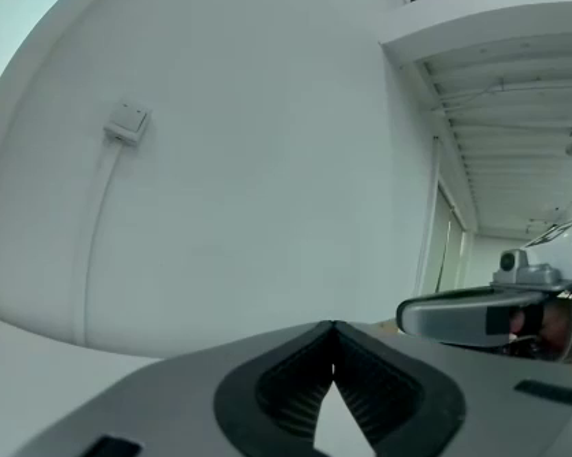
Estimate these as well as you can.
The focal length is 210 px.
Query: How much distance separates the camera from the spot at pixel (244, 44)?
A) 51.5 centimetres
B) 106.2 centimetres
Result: A)
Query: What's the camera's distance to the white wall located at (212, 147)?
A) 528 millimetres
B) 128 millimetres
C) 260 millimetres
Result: A)
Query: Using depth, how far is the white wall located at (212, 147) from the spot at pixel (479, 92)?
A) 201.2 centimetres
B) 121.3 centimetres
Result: A)
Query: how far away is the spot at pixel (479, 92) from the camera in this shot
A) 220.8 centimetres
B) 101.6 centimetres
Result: B)
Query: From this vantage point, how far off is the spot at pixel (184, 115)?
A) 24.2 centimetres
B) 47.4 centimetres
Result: B)
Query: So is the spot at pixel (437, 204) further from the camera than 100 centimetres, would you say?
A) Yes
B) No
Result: A)
